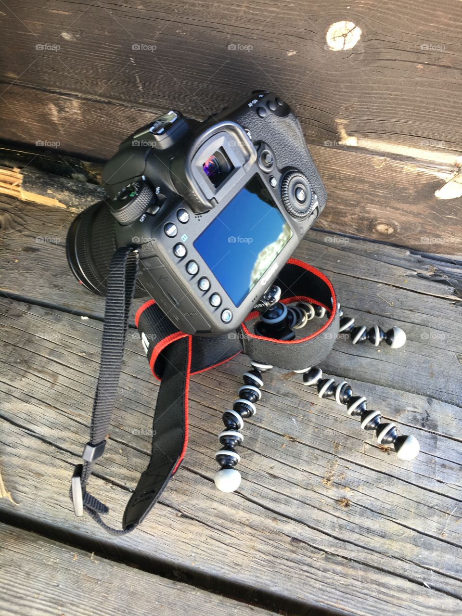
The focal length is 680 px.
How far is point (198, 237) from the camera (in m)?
0.448
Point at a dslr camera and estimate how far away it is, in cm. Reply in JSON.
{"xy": [203, 210], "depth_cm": 44.6}
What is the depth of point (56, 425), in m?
0.563
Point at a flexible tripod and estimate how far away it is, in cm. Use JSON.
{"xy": [312, 376], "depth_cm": 55.5}
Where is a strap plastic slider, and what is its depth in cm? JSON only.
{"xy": [77, 490], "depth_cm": 44.3}
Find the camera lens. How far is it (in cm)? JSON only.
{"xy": [93, 247], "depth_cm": 51.7}
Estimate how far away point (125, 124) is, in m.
0.596
